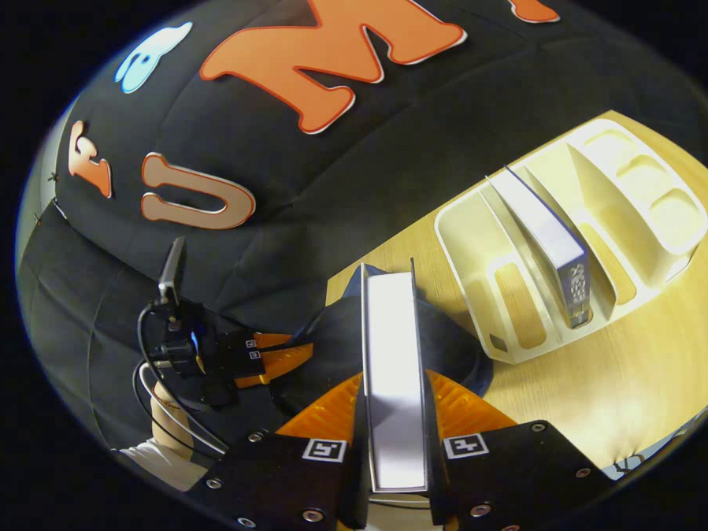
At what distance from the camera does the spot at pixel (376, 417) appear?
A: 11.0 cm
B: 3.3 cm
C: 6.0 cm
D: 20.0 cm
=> A: 11.0 cm
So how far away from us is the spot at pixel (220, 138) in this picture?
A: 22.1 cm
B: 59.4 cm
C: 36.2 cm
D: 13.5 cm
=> C: 36.2 cm
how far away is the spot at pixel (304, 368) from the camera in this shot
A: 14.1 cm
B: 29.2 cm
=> B: 29.2 cm
